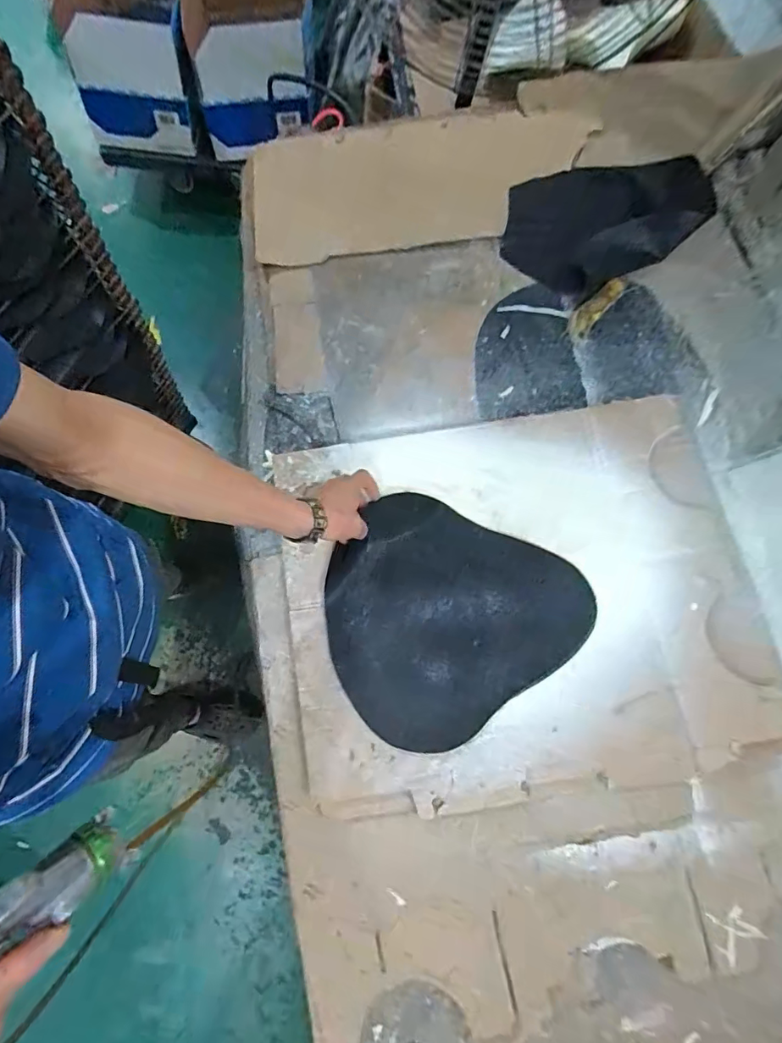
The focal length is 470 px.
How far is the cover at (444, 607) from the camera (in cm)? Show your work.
Edges: (325, 617), (597, 617)
True size ≈ 36.8 cm
Size in pixels = 597 − 325 = 272 px
Distance = focal length × true size / size in pixels = 470 × 36.8 / 272 = 63.6 cm
